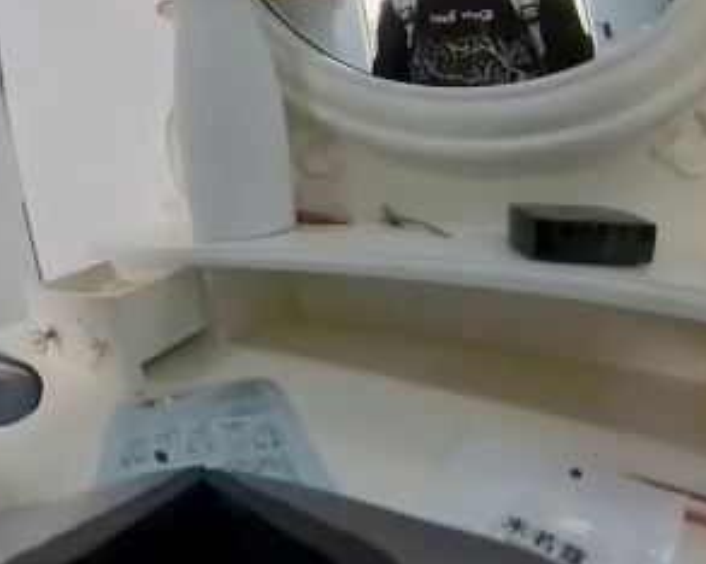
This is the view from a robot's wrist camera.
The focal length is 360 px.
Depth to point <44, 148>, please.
The camera sees point <44, 148> at a depth of 22.0 in.
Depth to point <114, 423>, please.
The camera sees point <114, 423> at a depth of 7.2 in.
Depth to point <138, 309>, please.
The camera sees point <138, 309> at a depth of 8.6 in.
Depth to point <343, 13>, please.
The camera sees point <343, 13> at a depth of 13.5 in.
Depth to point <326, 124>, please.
The camera sees point <326, 124> at a depth of 11.5 in.
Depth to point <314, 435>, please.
The camera sees point <314, 435> at a depth of 7.6 in.
